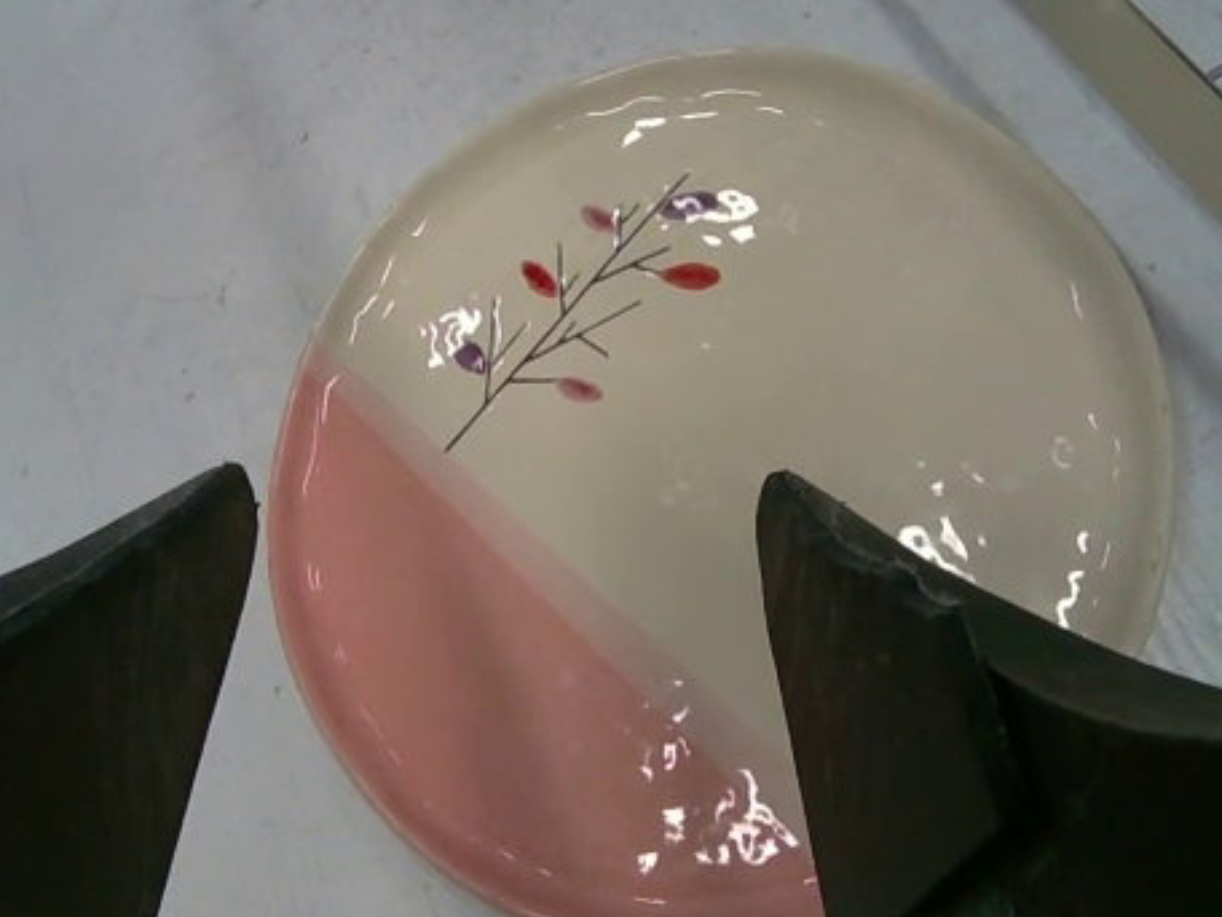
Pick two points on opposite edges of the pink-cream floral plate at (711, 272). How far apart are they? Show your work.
Actual size ≈ 21.3 cm
Opposite edges: (362, 787), (1048, 175)
Size in pixels = √((1048 − 362)² + (787 − 175)²) = 919 px
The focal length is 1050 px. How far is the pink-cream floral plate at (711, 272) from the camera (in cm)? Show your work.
Depth = focal length × actual size ÷ size in pixels = 1050 × 21.3 ÷ 919 = 24.3 cm
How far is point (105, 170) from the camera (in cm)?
37.0
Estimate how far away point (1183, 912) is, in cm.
5.6
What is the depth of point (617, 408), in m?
0.262
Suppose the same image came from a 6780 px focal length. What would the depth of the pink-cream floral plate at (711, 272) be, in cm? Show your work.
Depth = focal length × actual size ÷ size in pixels = 6780 × 21.3 ÷ 919 = 157.1 cm
